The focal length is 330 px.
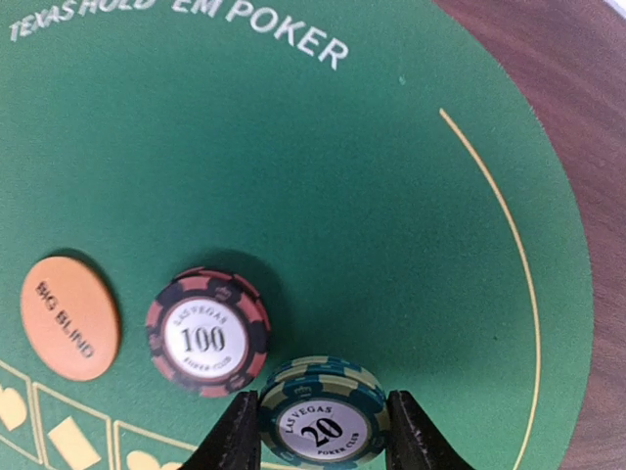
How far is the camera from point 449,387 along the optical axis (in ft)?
0.366

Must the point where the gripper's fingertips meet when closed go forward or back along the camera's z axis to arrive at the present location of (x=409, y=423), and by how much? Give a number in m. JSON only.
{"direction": "back", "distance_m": 0.020}

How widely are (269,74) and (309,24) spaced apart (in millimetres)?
25

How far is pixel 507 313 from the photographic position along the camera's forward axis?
112mm

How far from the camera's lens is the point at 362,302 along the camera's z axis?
10.7cm

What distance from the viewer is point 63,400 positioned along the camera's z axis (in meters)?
0.100

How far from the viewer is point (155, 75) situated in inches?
3.93

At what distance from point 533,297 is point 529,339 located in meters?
0.018

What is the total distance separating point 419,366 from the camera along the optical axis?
0.110 metres

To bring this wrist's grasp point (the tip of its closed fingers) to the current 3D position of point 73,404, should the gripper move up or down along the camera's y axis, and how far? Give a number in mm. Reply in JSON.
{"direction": "down", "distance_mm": 18}

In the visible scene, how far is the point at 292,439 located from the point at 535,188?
12.4 centimetres

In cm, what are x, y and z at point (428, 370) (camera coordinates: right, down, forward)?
(4.1, 5.1, 11.0)

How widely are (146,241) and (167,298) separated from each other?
22 millimetres

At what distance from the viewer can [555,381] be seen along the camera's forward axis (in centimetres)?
11.6

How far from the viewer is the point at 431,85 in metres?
0.107

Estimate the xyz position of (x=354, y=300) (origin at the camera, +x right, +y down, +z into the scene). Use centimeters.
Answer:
(1.2, 2.2, 10.7)

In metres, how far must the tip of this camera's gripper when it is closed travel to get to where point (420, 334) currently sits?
0.043

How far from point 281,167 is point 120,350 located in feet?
0.287

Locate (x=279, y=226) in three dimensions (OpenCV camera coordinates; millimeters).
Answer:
(-12, -2, 105)

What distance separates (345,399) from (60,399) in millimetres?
123

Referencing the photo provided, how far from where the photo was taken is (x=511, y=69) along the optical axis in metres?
0.112

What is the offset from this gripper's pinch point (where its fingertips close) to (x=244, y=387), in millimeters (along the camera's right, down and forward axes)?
(-25, -6, 3)

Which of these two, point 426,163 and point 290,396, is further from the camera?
point 426,163

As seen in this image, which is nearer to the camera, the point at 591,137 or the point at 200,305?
the point at 200,305
